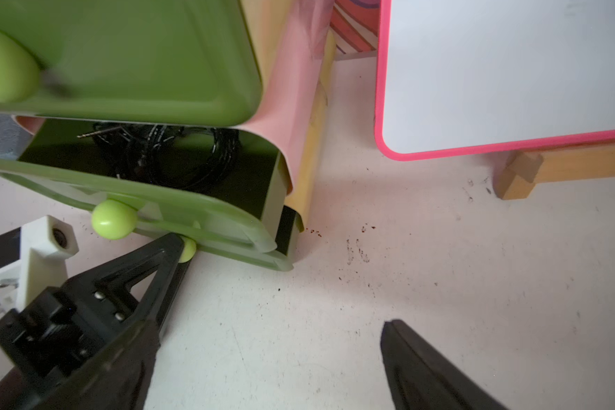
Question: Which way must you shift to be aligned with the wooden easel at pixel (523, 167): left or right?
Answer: Right

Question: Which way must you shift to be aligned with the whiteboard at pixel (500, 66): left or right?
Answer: Right

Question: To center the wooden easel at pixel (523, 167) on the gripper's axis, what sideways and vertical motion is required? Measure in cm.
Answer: Right 18.0 centimeters and up 3.2 centimeters

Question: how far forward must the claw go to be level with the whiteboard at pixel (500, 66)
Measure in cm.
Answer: Roughly 10.5 centimeters

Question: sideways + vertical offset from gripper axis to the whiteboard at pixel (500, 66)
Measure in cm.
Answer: Right 14.2 centimeters and up 9.2 centimeters

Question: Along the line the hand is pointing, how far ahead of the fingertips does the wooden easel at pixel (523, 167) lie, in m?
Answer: Roughly 0.100 meters

